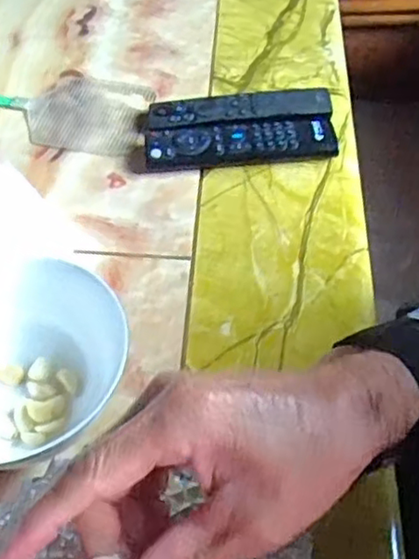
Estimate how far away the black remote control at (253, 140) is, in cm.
56.0
